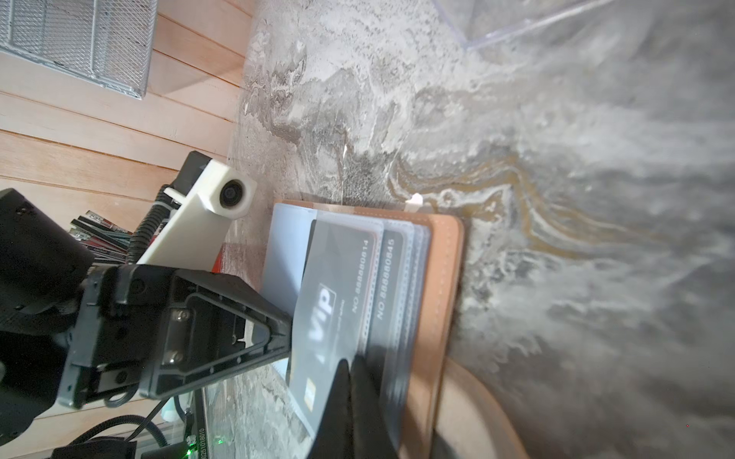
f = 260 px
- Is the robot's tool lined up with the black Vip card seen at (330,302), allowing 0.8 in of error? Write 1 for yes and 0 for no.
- 1
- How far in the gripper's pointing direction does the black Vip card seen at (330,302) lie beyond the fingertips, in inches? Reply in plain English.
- Around 1.1 in to go.
